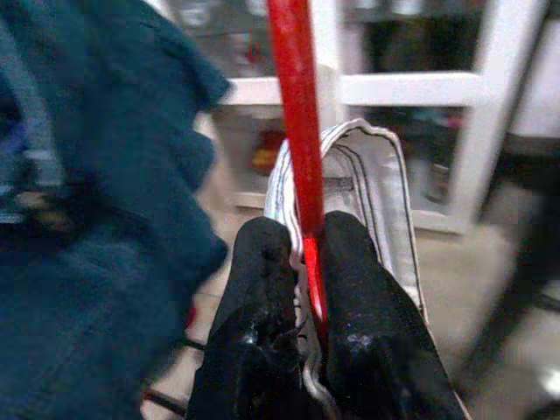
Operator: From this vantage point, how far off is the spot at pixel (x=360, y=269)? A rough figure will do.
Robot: 7 centimetres.
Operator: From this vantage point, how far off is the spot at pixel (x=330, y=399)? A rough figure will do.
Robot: 7 centimetres.
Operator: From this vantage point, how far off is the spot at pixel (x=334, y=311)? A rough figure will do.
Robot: 6 centimetres.
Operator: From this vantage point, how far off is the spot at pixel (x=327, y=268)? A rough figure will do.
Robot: 7 centimetres.
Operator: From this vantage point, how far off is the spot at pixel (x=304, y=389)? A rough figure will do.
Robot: 7 centimetres.
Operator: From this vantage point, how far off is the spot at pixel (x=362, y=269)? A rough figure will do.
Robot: 7 centimetres.
